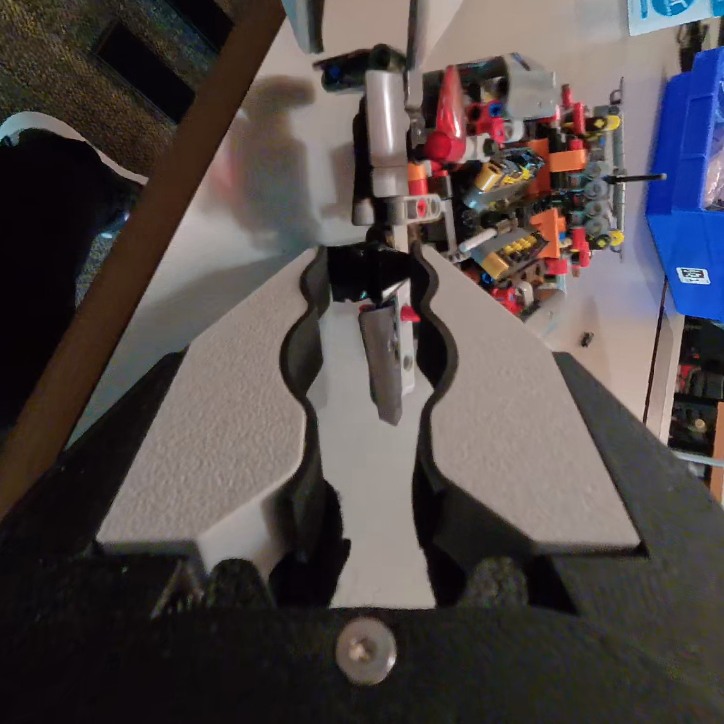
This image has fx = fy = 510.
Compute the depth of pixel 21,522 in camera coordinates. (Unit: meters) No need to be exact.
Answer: I'd estimate 0.07 meters.
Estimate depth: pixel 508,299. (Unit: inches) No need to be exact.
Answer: Looks like 8 inches.
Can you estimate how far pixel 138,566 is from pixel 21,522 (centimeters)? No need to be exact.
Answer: Approximately 2 centimeters.
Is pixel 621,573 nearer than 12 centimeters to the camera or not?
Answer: Yes
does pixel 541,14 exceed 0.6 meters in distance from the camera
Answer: No
